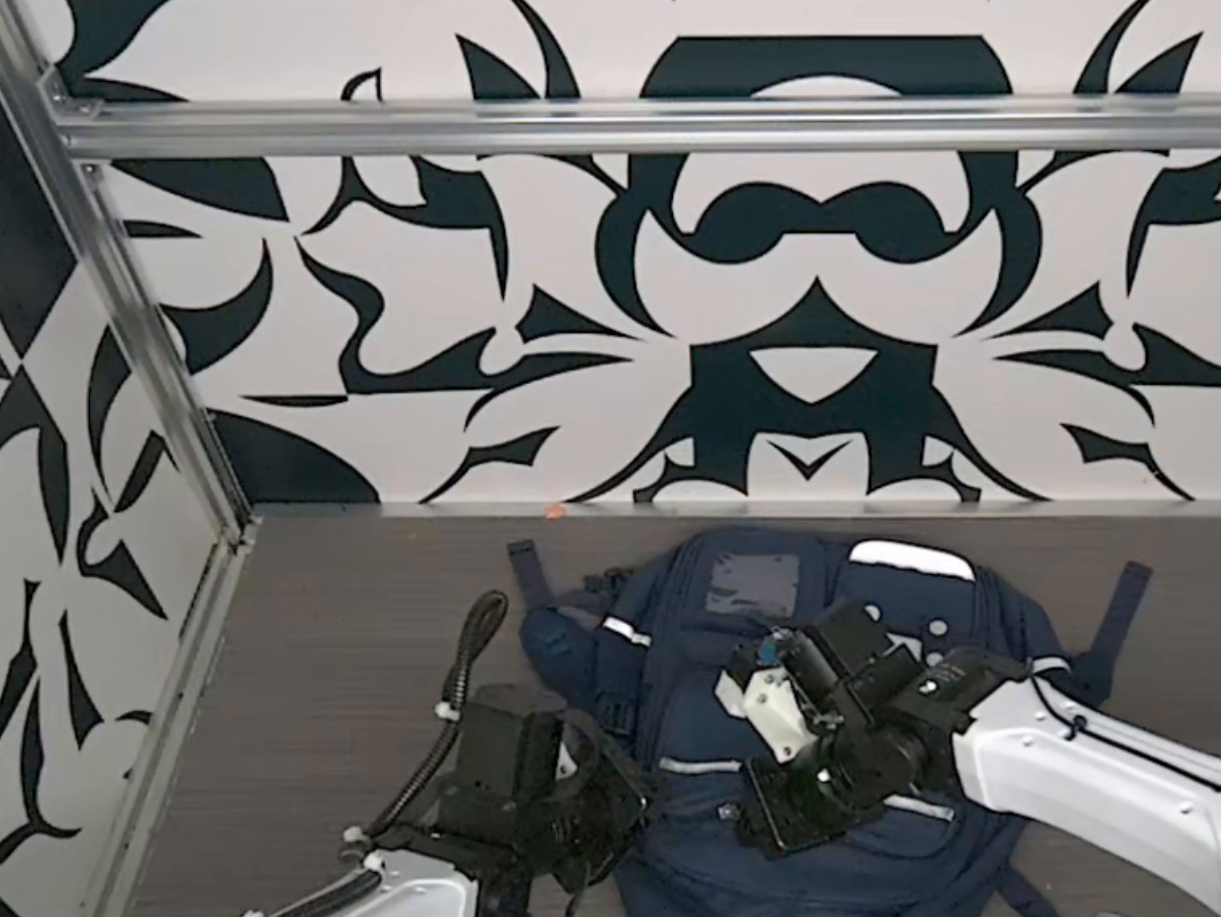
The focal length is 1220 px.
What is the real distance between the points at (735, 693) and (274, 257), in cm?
58.3
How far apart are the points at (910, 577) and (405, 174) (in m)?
0.551
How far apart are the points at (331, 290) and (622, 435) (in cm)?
29.6
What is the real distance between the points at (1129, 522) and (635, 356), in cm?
53.1
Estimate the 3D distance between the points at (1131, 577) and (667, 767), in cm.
52.8
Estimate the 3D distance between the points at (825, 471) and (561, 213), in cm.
37.5
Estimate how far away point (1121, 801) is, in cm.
59.0
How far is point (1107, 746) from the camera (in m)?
0.610
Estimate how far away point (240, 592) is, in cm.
121.5
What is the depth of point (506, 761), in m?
0.719
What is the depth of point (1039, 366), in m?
1.180
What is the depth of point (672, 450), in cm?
123.6
